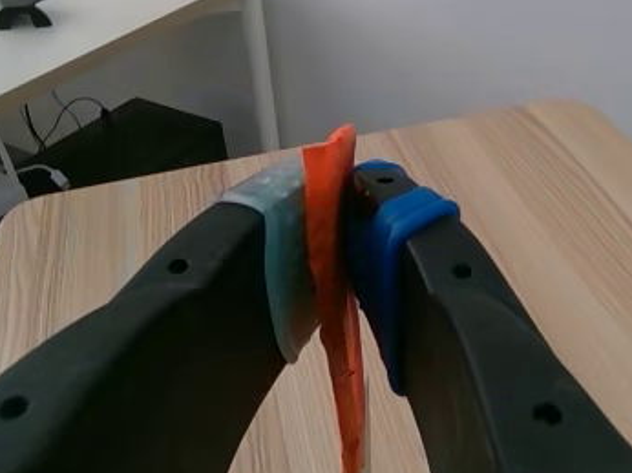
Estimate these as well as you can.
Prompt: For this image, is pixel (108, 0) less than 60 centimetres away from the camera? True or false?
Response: False

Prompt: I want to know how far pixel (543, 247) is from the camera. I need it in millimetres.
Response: 584 millimetres

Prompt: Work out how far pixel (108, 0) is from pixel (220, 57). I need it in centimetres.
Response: 26.3 centimetres

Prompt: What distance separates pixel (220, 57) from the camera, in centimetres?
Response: 130.3 centimetres

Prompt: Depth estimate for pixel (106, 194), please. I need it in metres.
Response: 0.691 metres

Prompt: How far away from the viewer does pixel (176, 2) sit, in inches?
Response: 41.8 inches

